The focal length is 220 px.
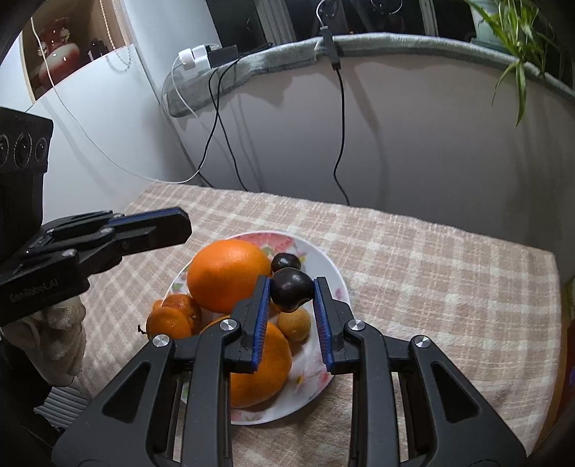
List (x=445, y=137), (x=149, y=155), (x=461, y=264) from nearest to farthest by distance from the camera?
(x=461, y=264) < (x=445, y=137) < (x=149, y=155)

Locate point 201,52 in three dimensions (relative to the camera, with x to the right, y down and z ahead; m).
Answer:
(-0.191, -0.379, 0.340)

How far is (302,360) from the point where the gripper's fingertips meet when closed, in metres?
0.064

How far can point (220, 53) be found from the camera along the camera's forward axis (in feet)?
1.122

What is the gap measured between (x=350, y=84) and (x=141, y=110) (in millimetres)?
515

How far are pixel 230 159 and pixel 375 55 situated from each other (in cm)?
41.4

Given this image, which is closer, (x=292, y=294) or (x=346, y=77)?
(x=292, y=294)

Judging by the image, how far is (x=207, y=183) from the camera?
659mm

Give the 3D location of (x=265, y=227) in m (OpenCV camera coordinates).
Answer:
(-0.030, 0.001, 0.275)

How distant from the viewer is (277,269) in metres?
0.177

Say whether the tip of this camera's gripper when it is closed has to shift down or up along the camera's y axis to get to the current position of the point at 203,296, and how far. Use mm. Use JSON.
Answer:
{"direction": "down", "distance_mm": 21}

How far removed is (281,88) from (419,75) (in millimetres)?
227

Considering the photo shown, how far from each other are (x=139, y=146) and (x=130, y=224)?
52.0 cm

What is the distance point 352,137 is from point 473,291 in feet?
0.965

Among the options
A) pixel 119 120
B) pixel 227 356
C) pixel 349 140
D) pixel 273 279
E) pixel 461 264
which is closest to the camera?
pixel 227 356

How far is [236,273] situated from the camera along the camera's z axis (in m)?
0.160

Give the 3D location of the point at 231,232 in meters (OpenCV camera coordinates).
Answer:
(-0.076, 0.008, 0.284)

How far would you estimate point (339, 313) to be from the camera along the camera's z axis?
9.0 centimetres

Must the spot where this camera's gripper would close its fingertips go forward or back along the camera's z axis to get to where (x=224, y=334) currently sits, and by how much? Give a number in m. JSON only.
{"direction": "back", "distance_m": 0.058}

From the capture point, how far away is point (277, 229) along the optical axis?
0.267 meters

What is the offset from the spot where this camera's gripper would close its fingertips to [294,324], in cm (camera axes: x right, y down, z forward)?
(0.3, 3.5, 2.2)

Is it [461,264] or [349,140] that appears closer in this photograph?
[461,264]

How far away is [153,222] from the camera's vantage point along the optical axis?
10.0 cm

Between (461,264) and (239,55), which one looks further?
(239,55)

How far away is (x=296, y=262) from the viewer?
7.19 inches

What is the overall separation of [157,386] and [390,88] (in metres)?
0.367

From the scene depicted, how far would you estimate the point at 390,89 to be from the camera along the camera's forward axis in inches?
9.71
